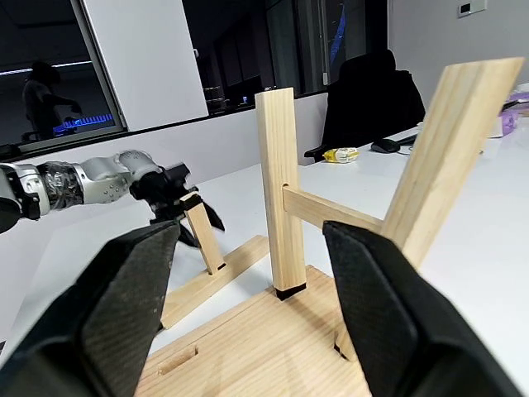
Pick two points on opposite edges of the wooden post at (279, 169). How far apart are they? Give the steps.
Physical size ≈ 21.5 cm
Edges: (274, 91), (288, 297)
Apparent size = √((288 - 274)² + (297 - 91)²) = 206 px
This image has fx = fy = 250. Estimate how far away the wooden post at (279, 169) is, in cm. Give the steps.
Depth = focal length · physical size / apparent size = 250 · 21.5 / 206 = 26.1 cm
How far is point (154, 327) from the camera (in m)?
0.08
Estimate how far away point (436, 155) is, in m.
0.13
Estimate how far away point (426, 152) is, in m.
0.13
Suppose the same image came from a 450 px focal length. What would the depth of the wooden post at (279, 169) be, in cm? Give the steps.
Depth = focal length · physical size / apparent size = 450 · 21.5 / 206 = 47.0 cm
